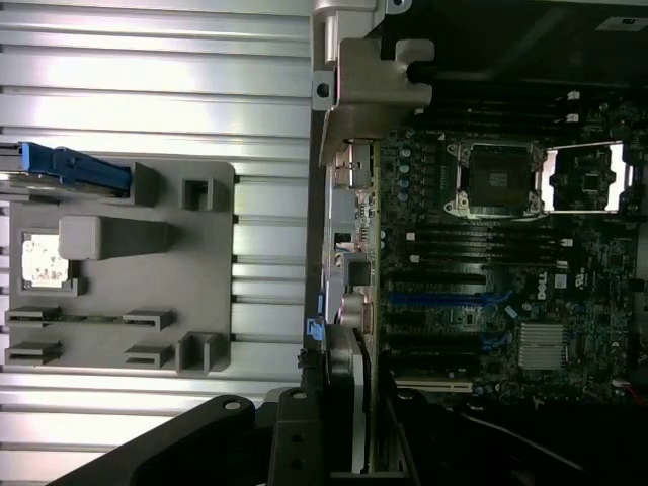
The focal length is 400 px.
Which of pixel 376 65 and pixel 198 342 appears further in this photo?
pixel 198 342

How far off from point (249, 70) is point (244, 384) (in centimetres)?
31.3

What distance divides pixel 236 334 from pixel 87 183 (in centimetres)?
19.5

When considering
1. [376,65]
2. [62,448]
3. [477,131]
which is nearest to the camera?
[376,65]

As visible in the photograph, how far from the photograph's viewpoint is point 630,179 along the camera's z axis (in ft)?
1.066

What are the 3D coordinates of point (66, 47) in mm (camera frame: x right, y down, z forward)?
(-253, -198, 388)

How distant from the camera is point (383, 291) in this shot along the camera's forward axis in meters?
0.382

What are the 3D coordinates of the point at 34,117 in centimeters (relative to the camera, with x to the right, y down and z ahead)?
(-28.6, -12.9, 39.2)

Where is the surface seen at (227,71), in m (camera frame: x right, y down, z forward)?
(-0.094, -0.174, 0.390)

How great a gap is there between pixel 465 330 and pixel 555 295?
0.095 metres

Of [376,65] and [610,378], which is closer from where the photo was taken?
[376,65]

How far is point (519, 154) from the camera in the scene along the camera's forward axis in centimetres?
37.6

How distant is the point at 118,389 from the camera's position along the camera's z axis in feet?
1.322

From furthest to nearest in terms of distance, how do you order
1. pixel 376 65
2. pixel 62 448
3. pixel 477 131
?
pixel 62 448 → pixel 477 131 → pixel 376 65

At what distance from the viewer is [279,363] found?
403 mm

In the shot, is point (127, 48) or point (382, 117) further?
point (127, 48)

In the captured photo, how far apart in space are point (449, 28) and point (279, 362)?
325mm

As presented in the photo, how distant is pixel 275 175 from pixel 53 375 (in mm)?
305

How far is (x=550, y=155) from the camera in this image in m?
0.368

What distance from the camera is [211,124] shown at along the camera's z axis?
1.287ft

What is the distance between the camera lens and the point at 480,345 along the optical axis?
1.259ft

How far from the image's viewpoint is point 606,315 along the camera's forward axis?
38.5 cm

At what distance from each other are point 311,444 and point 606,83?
17.17 inches
